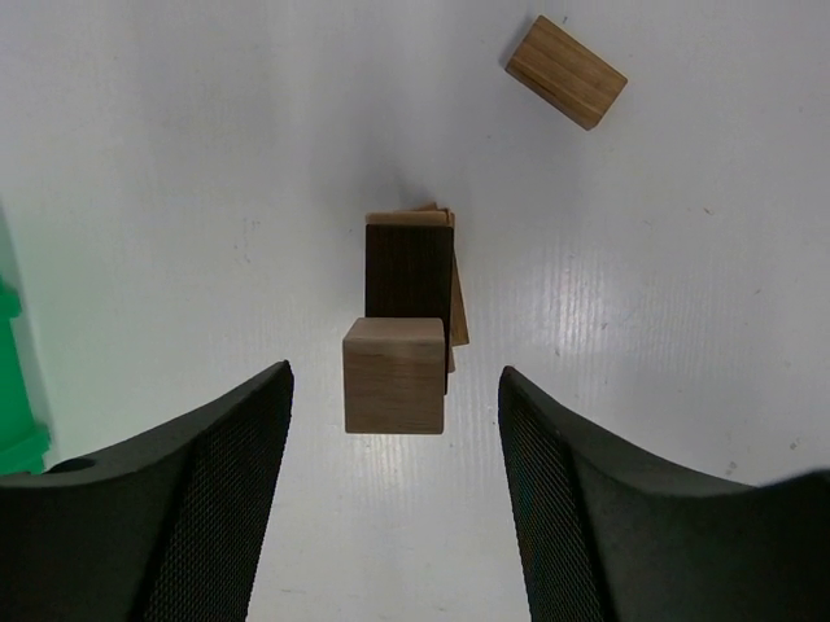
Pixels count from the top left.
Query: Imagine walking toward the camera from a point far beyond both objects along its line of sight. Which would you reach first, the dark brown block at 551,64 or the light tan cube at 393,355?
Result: the dark brown block
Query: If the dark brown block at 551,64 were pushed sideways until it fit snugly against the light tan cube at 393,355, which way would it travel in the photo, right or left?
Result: left
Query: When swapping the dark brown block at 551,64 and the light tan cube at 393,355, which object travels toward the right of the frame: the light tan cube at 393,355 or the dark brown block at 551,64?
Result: the light tan cube
